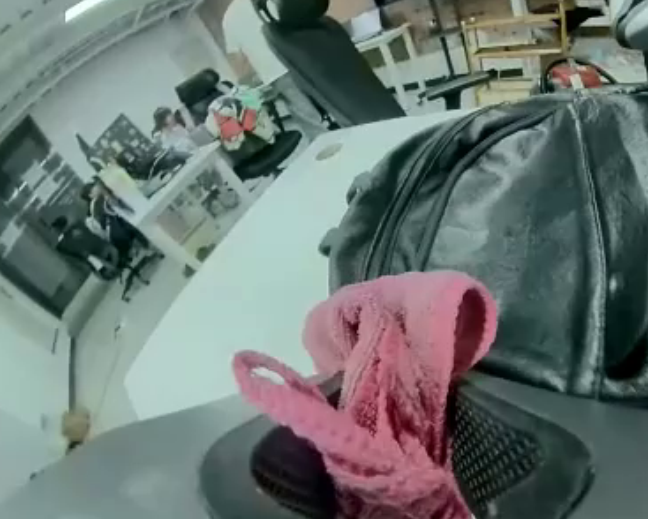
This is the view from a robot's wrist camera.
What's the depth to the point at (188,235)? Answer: 232.7 cm or so.
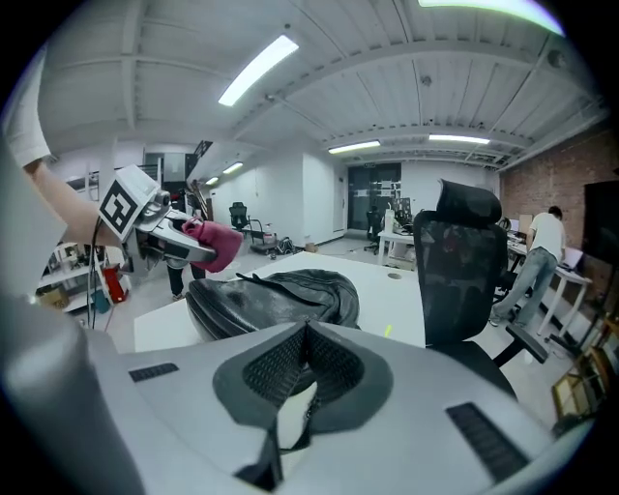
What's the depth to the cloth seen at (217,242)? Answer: 20.7 cm or so.
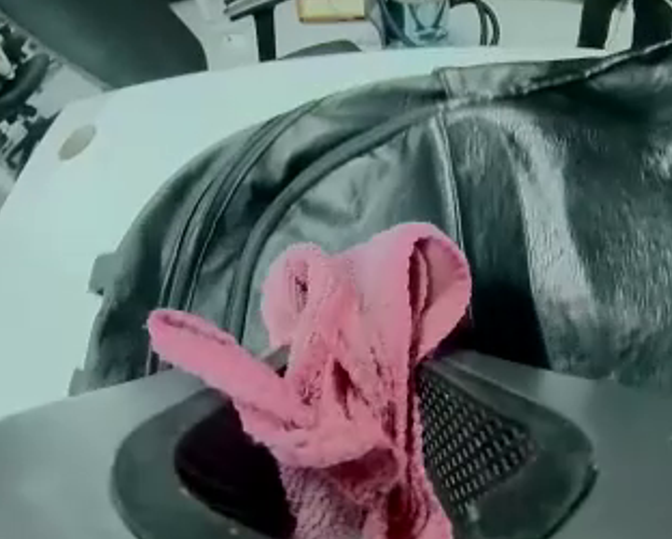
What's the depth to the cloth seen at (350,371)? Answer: 8.5 cm or so.
